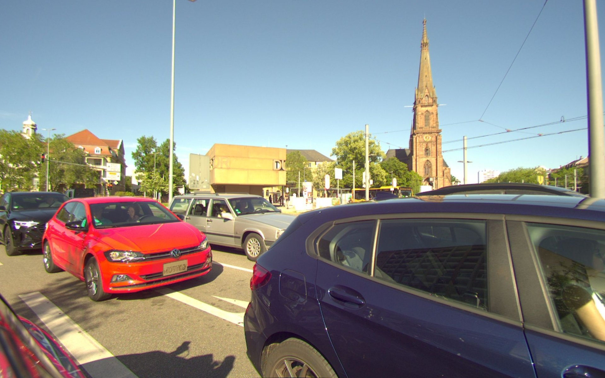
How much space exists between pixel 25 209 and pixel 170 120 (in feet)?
28.8

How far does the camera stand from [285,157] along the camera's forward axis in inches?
1613

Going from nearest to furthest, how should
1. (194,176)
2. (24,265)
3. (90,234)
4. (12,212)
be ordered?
(90,234) → (24,265) → (12,212) → (194,176)

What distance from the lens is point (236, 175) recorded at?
38.4 meters

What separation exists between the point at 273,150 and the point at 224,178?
23.6 ft

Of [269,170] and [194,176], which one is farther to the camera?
[269,170]

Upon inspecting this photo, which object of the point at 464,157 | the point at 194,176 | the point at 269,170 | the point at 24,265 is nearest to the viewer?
the point at 24,265

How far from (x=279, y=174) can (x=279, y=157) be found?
2.22 meters

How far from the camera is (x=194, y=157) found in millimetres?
14776

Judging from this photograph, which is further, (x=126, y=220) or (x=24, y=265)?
(x=24, y=265)

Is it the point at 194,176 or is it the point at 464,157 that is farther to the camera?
the point at 464,157

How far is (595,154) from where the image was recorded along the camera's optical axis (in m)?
6.54

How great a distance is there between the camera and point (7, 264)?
698cm

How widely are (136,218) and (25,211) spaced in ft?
14.0

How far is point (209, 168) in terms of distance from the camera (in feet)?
50.9

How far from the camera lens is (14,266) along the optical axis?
6.71 metres

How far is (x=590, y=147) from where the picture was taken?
258 inches

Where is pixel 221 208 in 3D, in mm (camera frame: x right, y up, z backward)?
(-1973, -515, -8165)

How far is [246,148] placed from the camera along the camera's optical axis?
3901 centimetres

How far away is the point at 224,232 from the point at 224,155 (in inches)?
1255

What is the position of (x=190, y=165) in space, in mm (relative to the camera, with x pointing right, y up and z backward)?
(-4990, 1007, -14600)

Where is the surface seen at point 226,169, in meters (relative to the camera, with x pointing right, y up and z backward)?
(-8.60, 2.17, -37.98)

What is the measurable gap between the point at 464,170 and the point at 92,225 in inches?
1245
